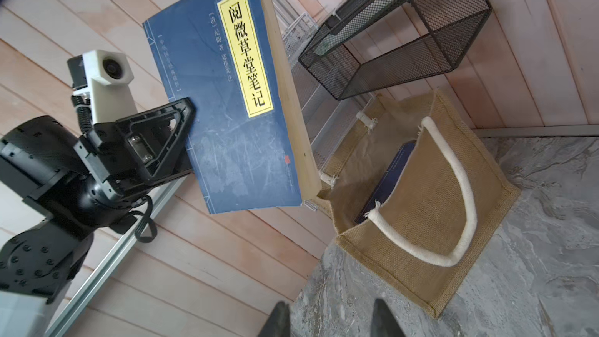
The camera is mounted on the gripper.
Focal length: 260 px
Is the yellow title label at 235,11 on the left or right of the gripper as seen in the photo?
Left
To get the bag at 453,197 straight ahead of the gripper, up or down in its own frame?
Down
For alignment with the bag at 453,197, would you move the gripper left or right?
Right
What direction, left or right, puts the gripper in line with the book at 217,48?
Left
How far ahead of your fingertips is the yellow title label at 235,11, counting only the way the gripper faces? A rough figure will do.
17 cm
